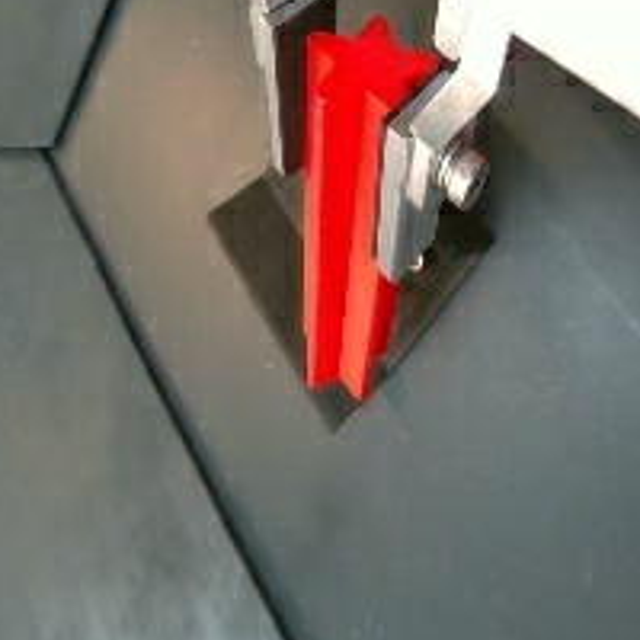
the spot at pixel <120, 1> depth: 36 centimeters
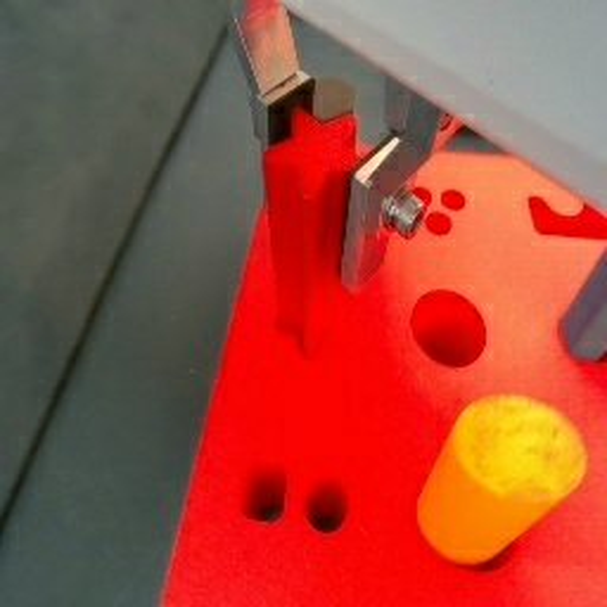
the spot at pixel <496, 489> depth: 10 centimeters
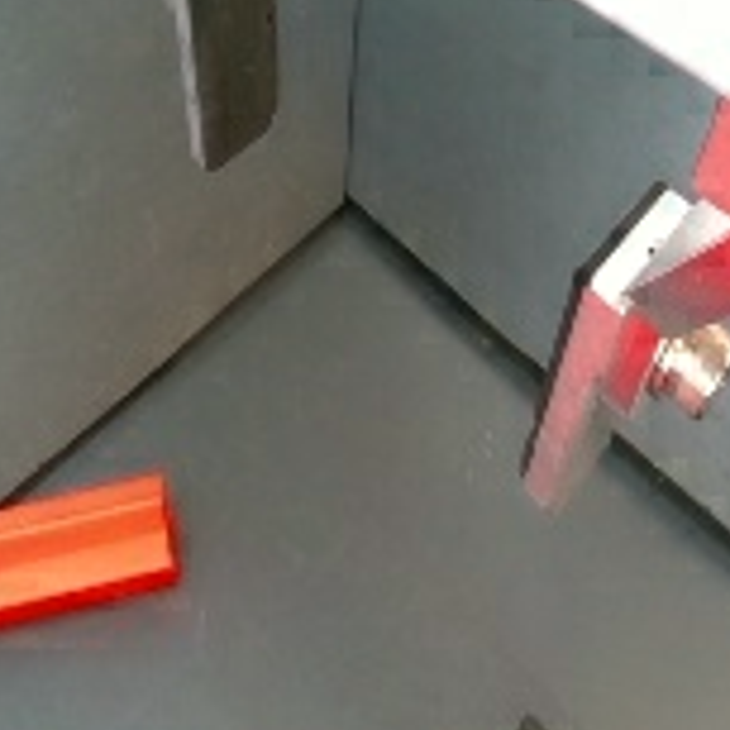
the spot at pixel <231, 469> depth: 34 centimeters
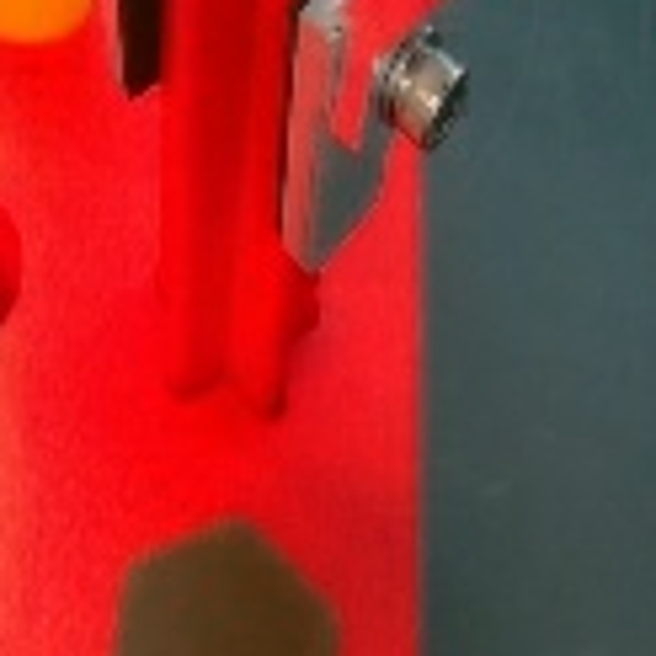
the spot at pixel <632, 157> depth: 29 centimeters
